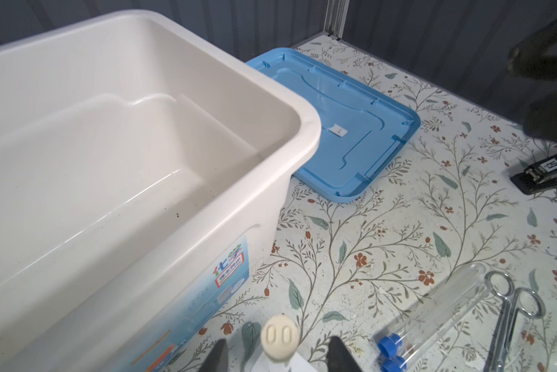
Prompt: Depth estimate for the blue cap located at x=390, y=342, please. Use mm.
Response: It's about 232 millimetres away.

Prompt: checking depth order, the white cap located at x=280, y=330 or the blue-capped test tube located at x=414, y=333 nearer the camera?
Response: The white cap, it seems.

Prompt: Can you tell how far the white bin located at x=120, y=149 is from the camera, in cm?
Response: The camera is 27.6 centimetres from the white bin located at x=120, y=149.

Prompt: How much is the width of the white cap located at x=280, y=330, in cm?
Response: It's about 1.5 centimetres across.

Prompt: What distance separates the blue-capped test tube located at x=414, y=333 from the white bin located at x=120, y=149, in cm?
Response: My estimate is 36.9 centimetres.

